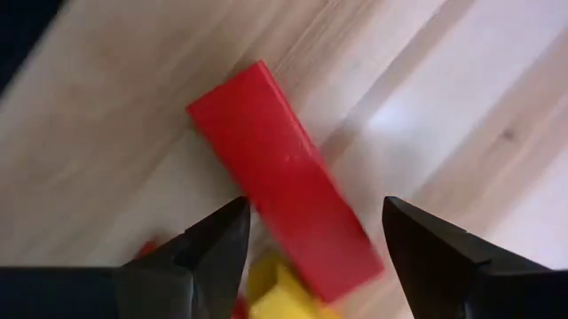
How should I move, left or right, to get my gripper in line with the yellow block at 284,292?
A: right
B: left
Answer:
B
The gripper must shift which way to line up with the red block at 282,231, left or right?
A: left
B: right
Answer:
A
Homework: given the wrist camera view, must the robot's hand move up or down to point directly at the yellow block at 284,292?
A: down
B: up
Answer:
A
